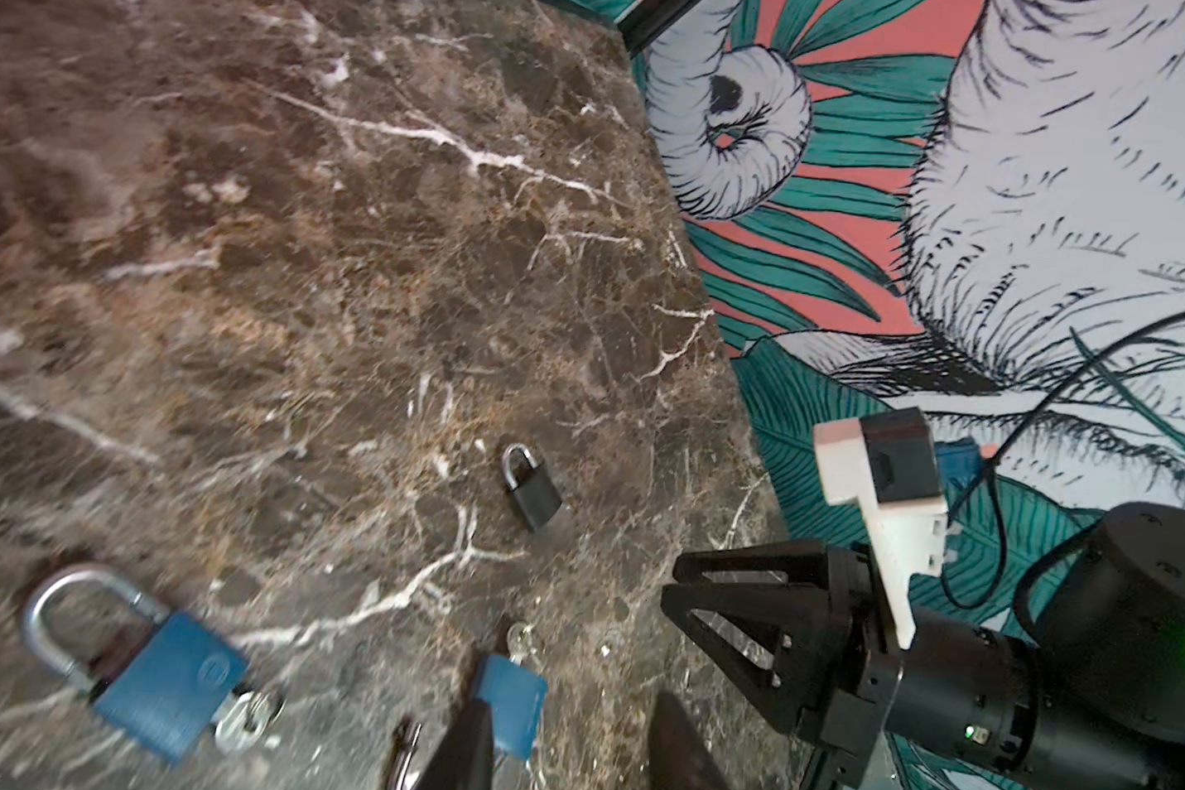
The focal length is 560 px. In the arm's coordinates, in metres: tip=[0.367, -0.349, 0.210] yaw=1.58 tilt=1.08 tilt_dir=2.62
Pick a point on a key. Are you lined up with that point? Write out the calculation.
Key: pixel (247, 712)
Spot straight below the gripper: (228, 690)
Gap right in the image ≈ 0.011 m
Gap up in the image ≈ -0.008 m
Image right, in the arm's axes = (cos(yaw), sin(yaw)) = (cos(1.58), sin(1.58)) = (-0.009, 1.000)
Image up, in the arm's axes = (-sin(yaw), cos(yaw)) = (-1.000, -0.009)
Move = gap right × image right + gap up × image up = 0.011 × (-0.009, 1.000) + (-0.008) × (-1.000, -0.009) = (0.008, 0.011) m
Target = tip + move = (0.367, -0.349) + (0.008, 0.011) = (0.375, -0.338) m
Length of the move = √(0.008² + 0.011²) = 0.014 m
Lined up (within 0.02 m)? 0.014 < 0.02, so yes
